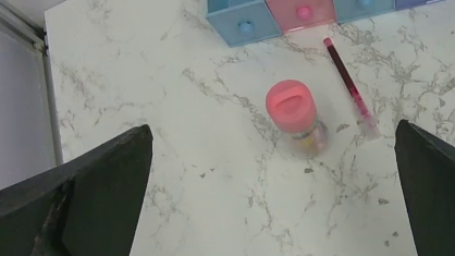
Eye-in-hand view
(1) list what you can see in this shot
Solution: A pink-topped clear container, a slim dark red and pink stick-like item, a row of colored drawers or bins, a marble-patterned surface and two black gripper fingers.
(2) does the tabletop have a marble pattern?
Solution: Yes, white with grey veins
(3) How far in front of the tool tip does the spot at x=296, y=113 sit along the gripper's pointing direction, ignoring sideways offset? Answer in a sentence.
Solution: Along the gripper's pointing direction, the spot at x=296, y=113 lies ahead of the fingertips by 13.4cm.
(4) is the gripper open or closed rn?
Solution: Open, jaws wide apart
